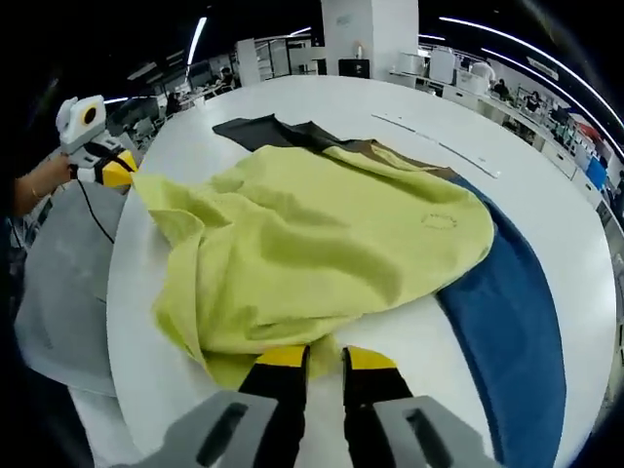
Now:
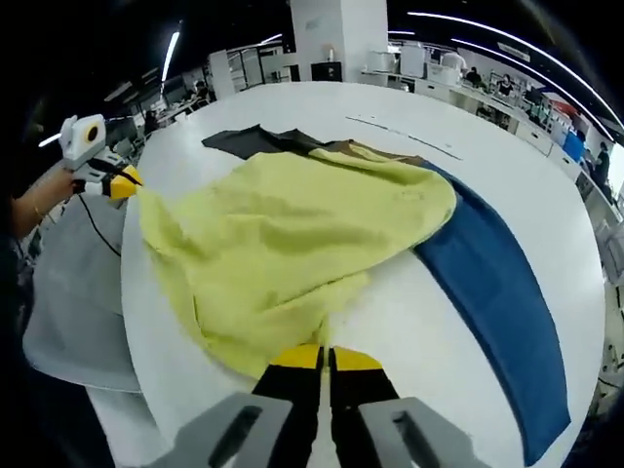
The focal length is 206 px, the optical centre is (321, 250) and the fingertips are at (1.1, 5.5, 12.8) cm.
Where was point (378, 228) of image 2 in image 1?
[399, 255]
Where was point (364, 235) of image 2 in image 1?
[380, 260]
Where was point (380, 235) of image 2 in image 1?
[401, 265]
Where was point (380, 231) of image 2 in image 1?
[401, 260]
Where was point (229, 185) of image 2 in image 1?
[231, 177]
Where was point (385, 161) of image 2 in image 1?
[412, 170]
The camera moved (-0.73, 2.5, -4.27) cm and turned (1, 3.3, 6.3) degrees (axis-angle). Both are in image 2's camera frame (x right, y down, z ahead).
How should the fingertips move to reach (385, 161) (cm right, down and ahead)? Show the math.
Match in image 1: (412, 170)
Lens distortion: too large to triangulate
Depth by eye: about 26.8 cm
Right of the camera: about 9.2 cm
Down from the camera: about -12.9 cm
From the fingertips = (right, down, depth) - fingertips = (9.2, -12.9, 26.8) - (1.1, 5.5, 12.8) = (8.1, -18.4, 14.0) cm
Would the fingertips close on that exact spot? no
